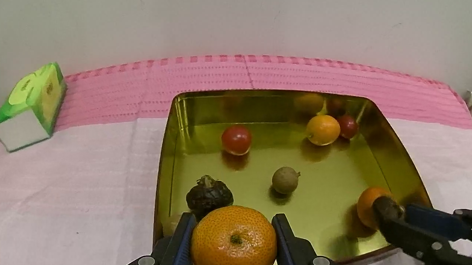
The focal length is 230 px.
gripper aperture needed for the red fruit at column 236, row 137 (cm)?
approx. 2.9 cm
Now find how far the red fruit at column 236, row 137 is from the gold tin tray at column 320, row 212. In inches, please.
approx. 4.3 in
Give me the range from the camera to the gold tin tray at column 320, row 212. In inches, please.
approx. 7.8 in
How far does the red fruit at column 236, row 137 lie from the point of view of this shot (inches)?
approx. 8.6 in
